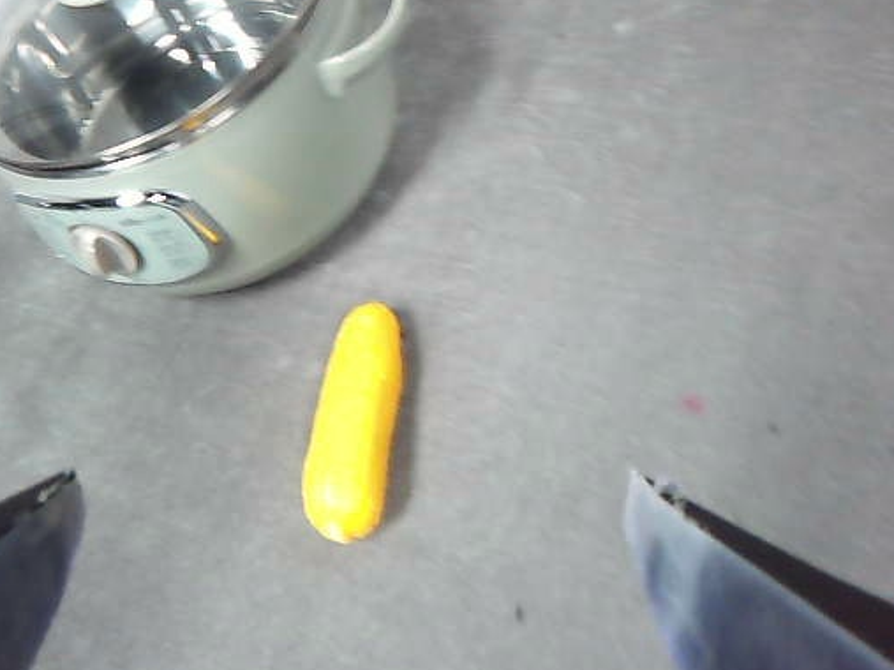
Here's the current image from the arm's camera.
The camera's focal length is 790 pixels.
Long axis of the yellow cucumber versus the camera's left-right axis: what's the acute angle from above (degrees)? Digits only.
85

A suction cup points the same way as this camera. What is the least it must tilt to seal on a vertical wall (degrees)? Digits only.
60

